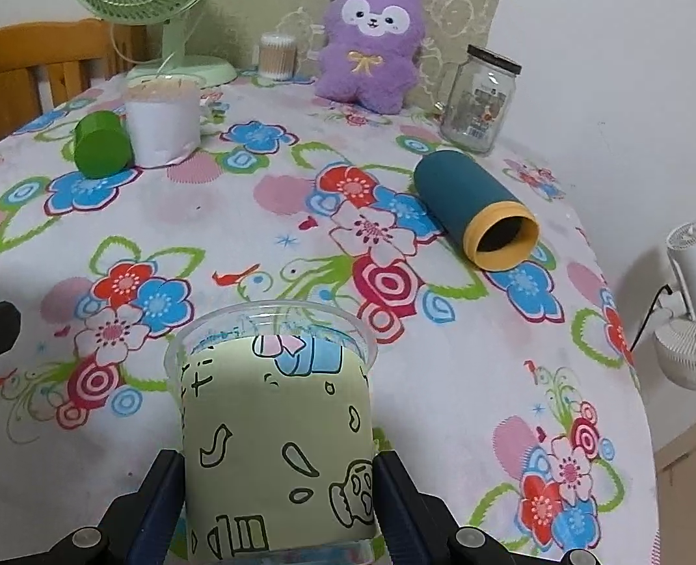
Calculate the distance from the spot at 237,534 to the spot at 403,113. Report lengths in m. I get 0.587 meters.
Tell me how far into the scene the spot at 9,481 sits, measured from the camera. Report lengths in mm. 113 millimeters.
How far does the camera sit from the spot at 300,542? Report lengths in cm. Maybe 7.7 centimeters.
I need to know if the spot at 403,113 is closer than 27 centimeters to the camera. no
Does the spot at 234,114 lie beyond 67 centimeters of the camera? no
